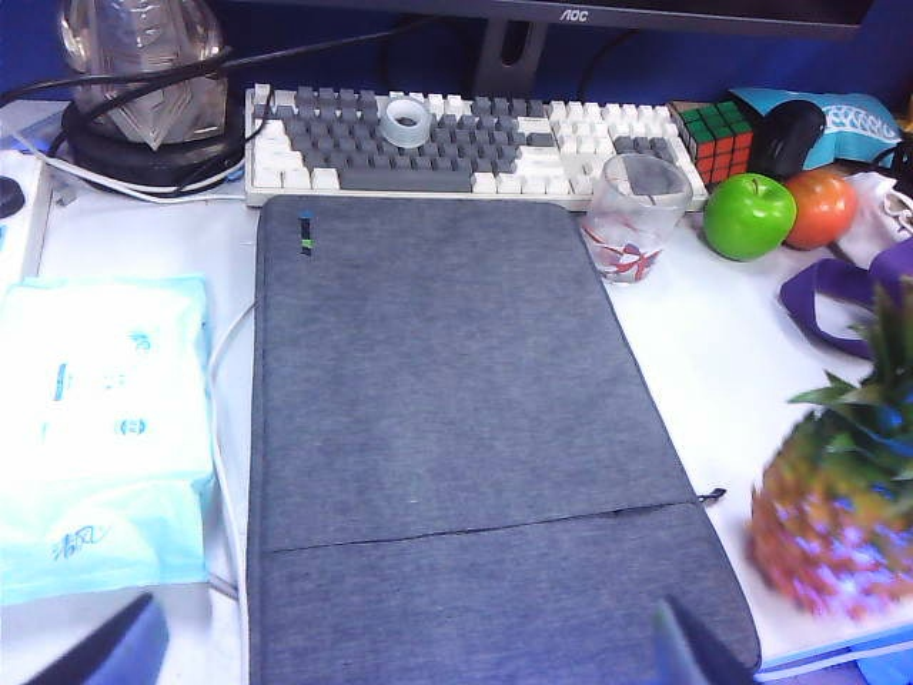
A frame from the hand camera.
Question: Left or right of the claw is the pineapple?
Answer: To grasp the pineapple, the jaws have to slide right.

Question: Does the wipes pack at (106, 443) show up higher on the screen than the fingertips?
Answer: Yes.

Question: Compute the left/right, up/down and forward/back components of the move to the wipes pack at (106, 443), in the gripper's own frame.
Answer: In the end effector's frame, the offset from the fingertips to the wipes pack at (106, 443) is 7.2 inches to the left, 5.2 inches down and 8.1 inches forward.

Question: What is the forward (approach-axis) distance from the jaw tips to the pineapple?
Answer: Looking down the gripper's axis, the fingertips are behind the pineapple by 8.0 inches.

